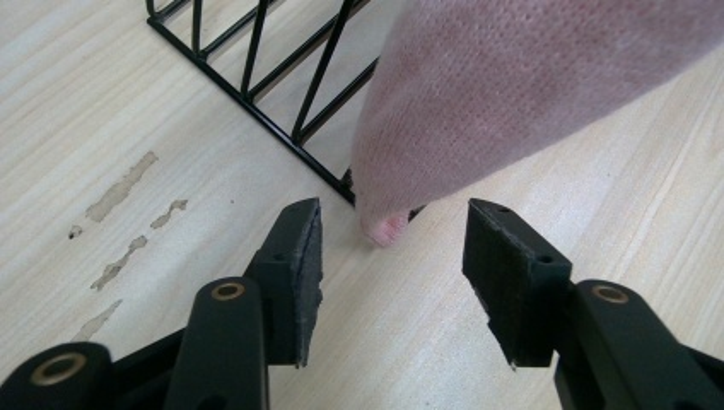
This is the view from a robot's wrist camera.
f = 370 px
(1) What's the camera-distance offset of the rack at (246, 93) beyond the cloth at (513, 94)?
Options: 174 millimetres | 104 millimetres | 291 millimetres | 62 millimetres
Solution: 104 millimetres
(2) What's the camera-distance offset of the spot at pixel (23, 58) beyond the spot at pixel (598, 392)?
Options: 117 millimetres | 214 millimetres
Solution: 117 millimetres
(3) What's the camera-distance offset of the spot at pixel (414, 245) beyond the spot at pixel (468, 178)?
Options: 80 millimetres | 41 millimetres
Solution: 80 millimetres
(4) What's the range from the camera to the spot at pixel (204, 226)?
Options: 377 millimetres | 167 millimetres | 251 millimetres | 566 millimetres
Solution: 167 millimetres
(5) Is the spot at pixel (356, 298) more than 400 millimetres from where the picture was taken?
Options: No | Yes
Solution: No
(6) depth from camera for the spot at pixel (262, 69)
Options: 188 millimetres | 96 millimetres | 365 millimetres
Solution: 188 millimetres
